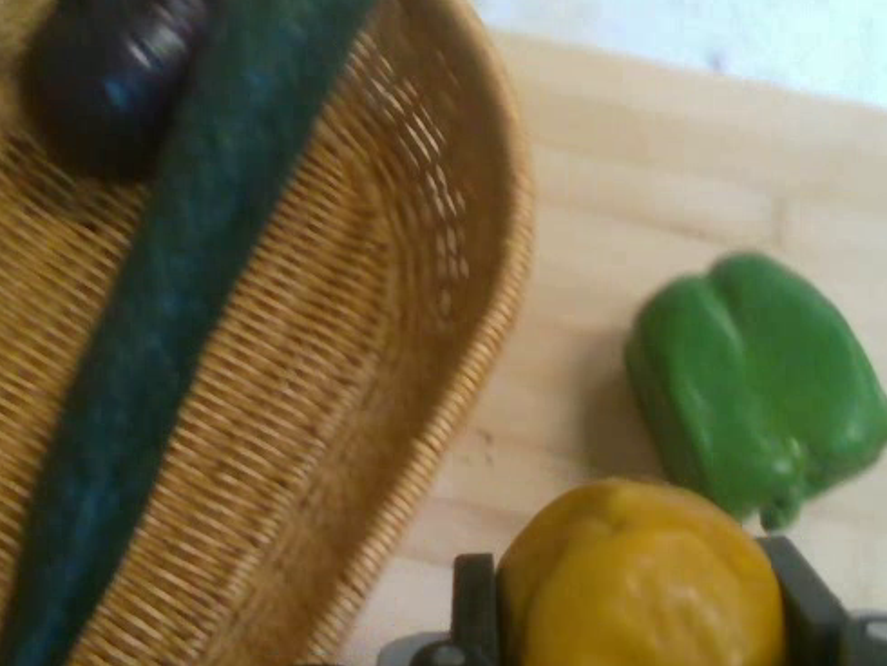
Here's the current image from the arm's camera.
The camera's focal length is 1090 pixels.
Q: Would the eggplant have to move leftward in the picture to reach its centre?
A: No
Q: Should a rope on the cutting board at [659, 190] be pulled leftwards to centre it in the frame?
A: Yes
Q: Scanning this photo from bottom to top, which do you reach first, the cucumber or the yellow pepper at [652, 627]?
A: The yellow pepper
Q: Of the yellow pepper at [652, 627] and the eggplant, is the eggplant the one that isn't nearer the camera?
A: Yes
Q: If I stand where the camera is, which way do I move my hand to go from the cucumber to the green pepper at [757, 388], right or left?
A: Right
Q: If something is placed just right of the green pepper at [757, 388] in the picture, is it on the side of the green pepper at [757, 388] that faces the cucumber?
A: No
